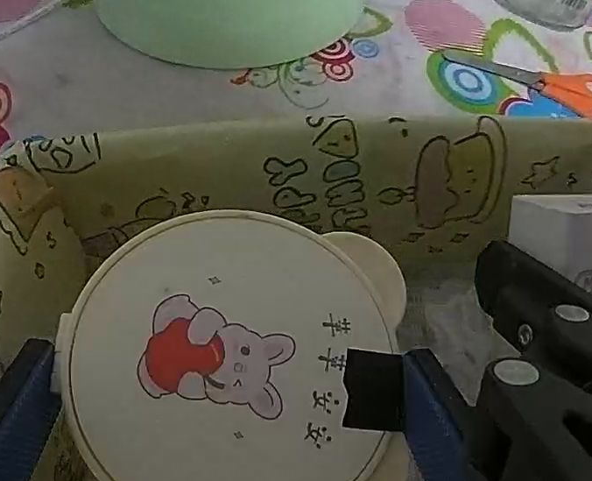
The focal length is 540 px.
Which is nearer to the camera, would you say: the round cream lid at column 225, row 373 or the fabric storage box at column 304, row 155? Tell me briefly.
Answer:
It looks like the round cream lid is nearer.
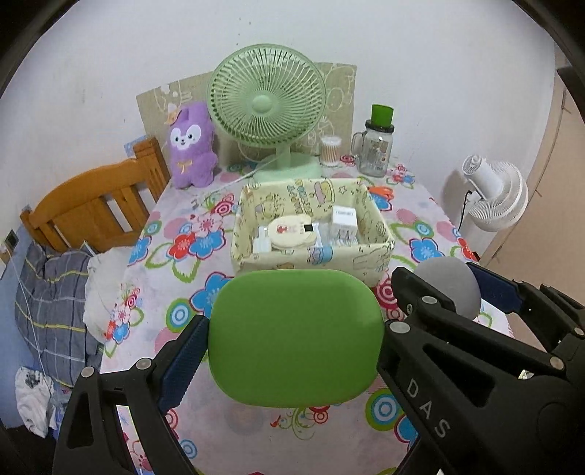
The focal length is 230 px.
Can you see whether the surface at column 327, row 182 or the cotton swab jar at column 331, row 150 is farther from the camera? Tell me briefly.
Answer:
The cotton swab jar at column 331, row 150 is the farther one.
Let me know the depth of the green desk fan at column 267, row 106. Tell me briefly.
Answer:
Its depth is about 0.315 meters.
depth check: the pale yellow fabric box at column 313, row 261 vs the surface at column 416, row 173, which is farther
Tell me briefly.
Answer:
I think the surface at column 416, row 173.
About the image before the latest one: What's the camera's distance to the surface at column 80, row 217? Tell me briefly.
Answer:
Somewhere near 0.145 meters.
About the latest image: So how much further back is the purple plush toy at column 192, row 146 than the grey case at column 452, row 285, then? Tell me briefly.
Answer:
The purple plush toy at column 192, row 146 is 0.351 meters farther back.
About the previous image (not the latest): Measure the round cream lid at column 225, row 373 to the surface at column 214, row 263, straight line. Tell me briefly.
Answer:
Estimated: 0.024 meters.
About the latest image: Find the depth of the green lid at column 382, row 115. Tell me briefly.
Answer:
0.412 meters, roughly.
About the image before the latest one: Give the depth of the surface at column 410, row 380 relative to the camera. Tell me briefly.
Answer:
It's roughly 0.108 meters from the lens.
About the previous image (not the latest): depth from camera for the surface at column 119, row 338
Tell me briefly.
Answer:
About 0.106 meters.
